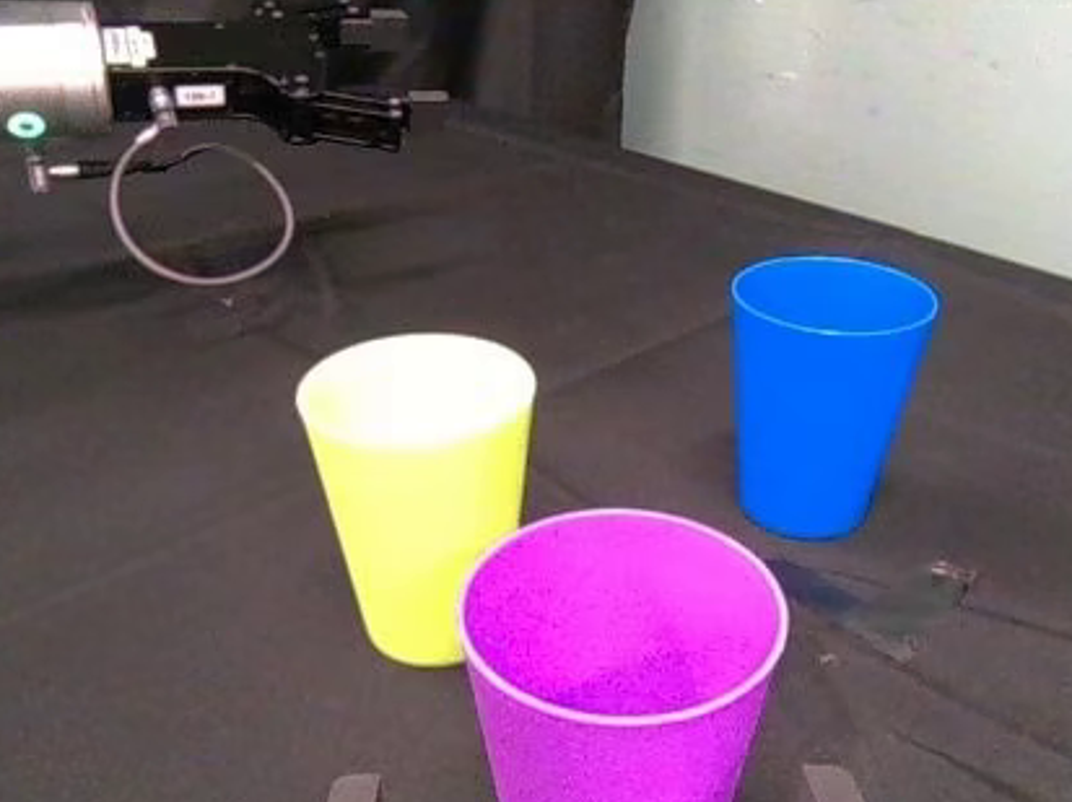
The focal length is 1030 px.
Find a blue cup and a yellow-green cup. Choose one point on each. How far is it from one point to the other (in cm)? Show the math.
Blue cup: at (818, 333), depth ≈ 29.9 cm
Yellow-green cup: at (445, 406), depth ≈ 30.4 cm
Offset across the image ≈ 11.2 cm
Depth offset = 30.4 - 29.9 = 0.5 cm
Distance = √(offset across the image² + depth offset²) = √(11.2² + 0.5²) = 11.2 cm
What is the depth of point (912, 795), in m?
0.258
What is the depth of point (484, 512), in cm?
26.7
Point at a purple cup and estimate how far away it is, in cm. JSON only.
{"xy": [624, 631], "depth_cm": 23.6}
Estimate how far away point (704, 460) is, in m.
0.394
